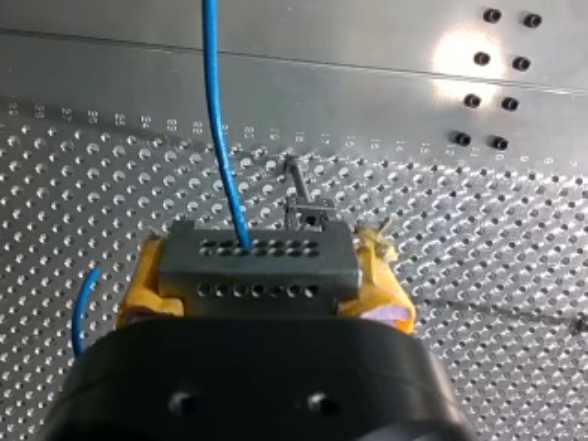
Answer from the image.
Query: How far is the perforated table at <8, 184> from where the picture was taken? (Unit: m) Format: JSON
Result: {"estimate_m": 0.43}
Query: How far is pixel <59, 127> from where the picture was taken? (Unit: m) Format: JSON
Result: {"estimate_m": 0.42}
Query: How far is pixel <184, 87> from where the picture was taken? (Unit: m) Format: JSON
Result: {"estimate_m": 0.41}
